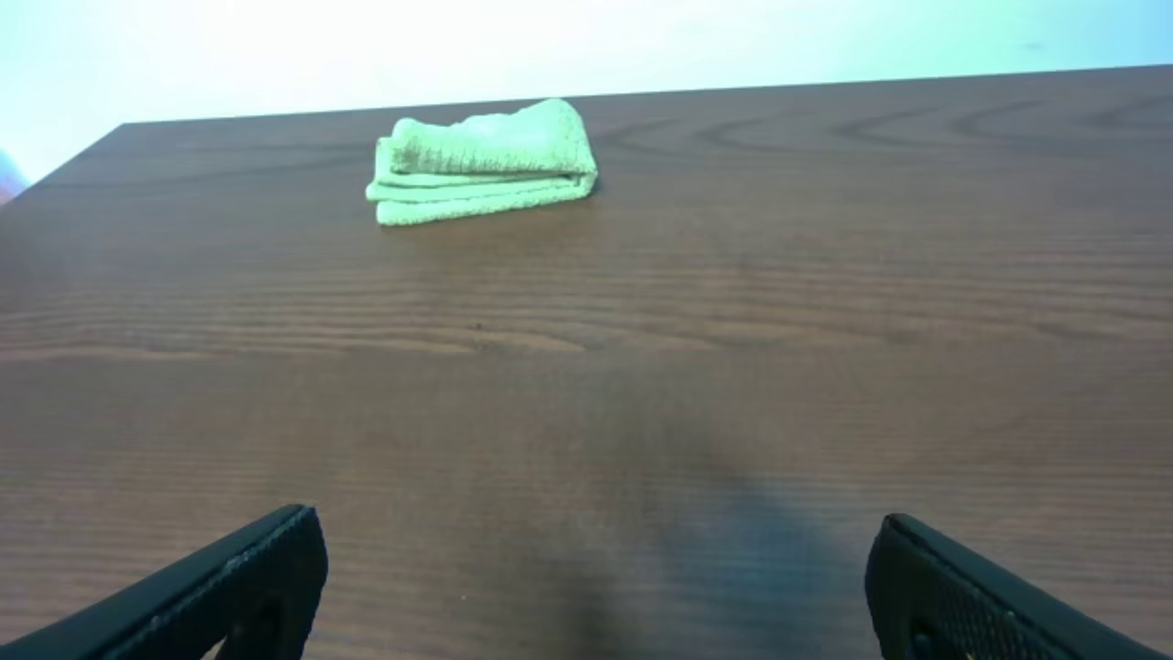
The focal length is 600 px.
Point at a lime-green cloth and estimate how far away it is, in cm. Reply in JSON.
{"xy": [495, 164], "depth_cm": 41.8}
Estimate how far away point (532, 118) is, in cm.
45.5
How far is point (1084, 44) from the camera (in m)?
0.562
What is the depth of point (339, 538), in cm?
25.1
